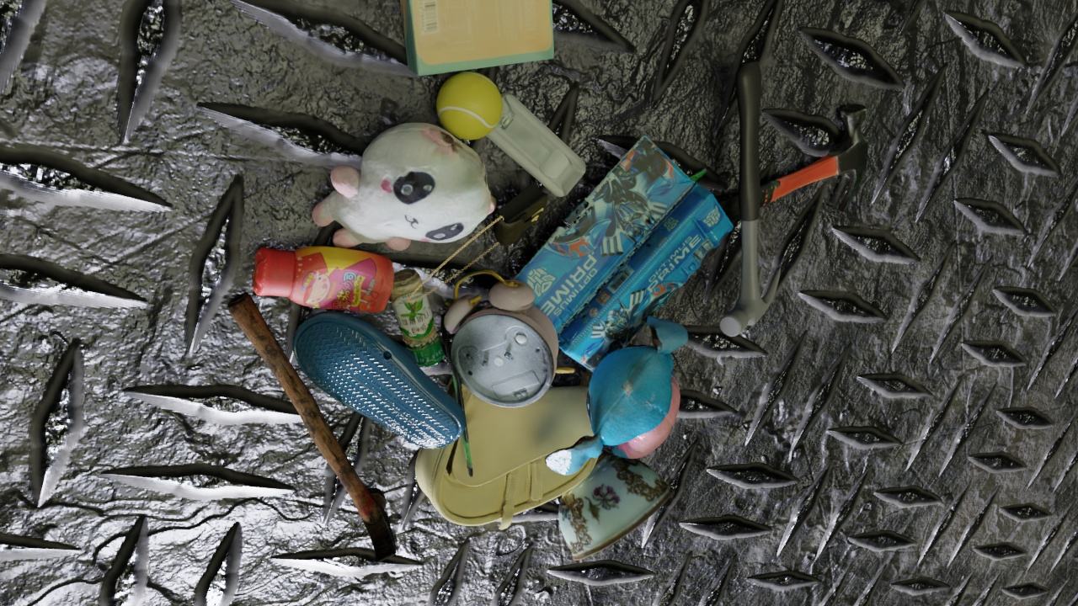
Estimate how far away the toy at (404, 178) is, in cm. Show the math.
Endpoints: (313, 208), (495, 208)
True size: about 18.0 cm
Size in pixels = 495 - 313 = 182 px
Focal length: about 770 px
Depth = focal length * true size / size in pixels = 770 * 18.0 / 182 = 76.2 cm
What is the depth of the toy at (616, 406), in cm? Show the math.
Endpoints: (655, 317), (569, 475)
True size: about 21.4 cm
Size in pixels = sqrt((655 - 569)^2 + (475 - 317)^2) = 180 px
Depth = focal length * true size / size in pixels = 770 * 21.4 / 180 = 91.5 cm
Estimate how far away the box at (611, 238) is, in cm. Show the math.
Endpoints: (708, 190), (563, 352)
True size: about 24.7 cm
Size in pixels = sqrt((708 - 563)^2 + (352 - 190)^2) = 217 px
Depth = focal length * true size / size in pixels = 770 * 24.7 / 217 = 87.6 cm
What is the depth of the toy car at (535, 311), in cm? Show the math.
Endpoints: (514, 281), (548, 335)
True size: about 7.6 cm
Size in pixels = sqrt((548 - 514)^2 + (335 - 281)^2) = 64 px
Depth = focal length * true size / size in pixels = 770 * 7.6 / 64 = 91.4 cm
